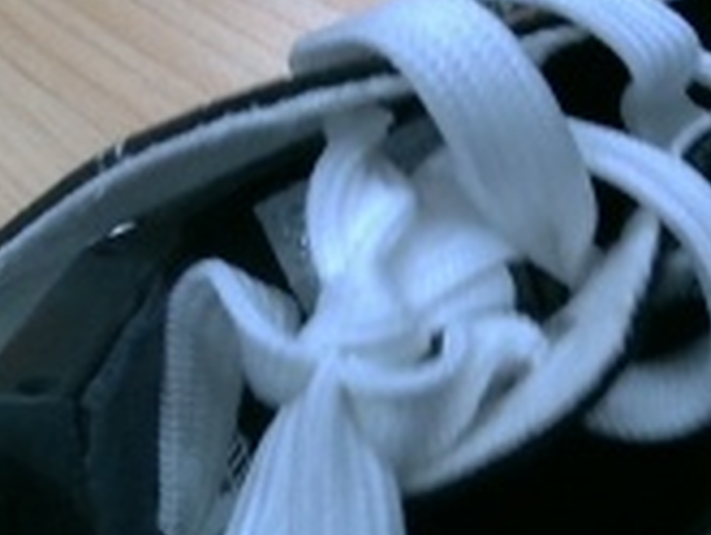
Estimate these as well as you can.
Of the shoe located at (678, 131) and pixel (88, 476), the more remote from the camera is the shoe located at (678, 131).
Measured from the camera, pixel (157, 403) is 9 centimetres away.
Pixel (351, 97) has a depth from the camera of 9 centimetres.
